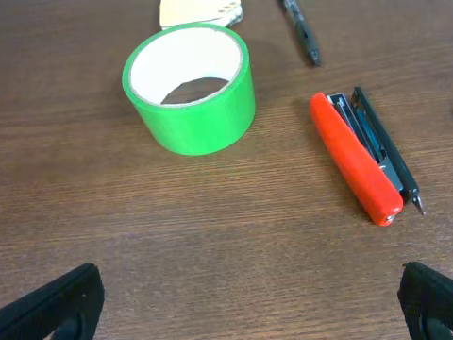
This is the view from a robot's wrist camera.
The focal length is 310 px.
Input: Straight-line distance, gripper fingertips to the black pen near (308, 42)? Use cm.
Output: 23.8 cm
Input: How far does the hand have to reach forward to get level with the green tape roll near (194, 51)? Use cm.
Output: 19.3 cm
Input: Which side would I find the green tape roll on relative to my fingers, left or right?
Output: left
